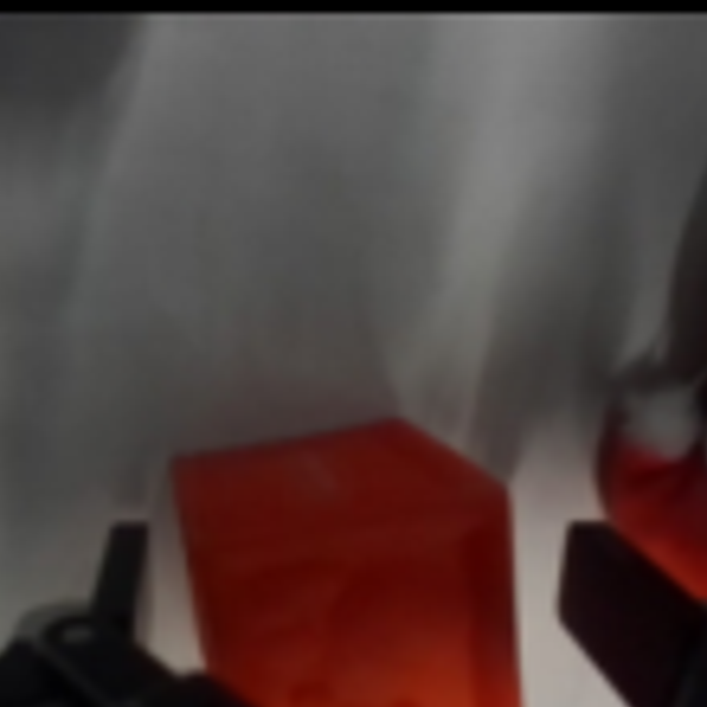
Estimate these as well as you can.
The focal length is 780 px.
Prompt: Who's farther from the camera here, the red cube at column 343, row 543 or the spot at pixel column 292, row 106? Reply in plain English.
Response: Seen from the camera, of the red cube at column 343, row 543 and the spot at pixel column 292, row 106 the further one is the spot at pixel column 292, row 106.

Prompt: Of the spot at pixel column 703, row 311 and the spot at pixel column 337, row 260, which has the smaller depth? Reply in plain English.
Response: Between the spot at pixel column 703, row 311 and the spot at pixel column 337, row 260, the one closer to the camera is the spot at pixel column 337, row 260.

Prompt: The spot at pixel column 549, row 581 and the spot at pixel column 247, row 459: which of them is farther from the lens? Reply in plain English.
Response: Between the spot at pixel column 247, row 459 and the spot at pixel column 549, row 581, the one that lies farther from the camera is the spot at pixel column 549, row 581.

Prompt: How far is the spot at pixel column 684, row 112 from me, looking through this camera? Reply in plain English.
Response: The z-distance from the camera to the spot at pixel column 684, row 112 is 18.9 centimetres.

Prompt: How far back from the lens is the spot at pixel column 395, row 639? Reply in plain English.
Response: The spot at pixel column 395, row 639 lies at roughly 13.3 centimetres from the camera.

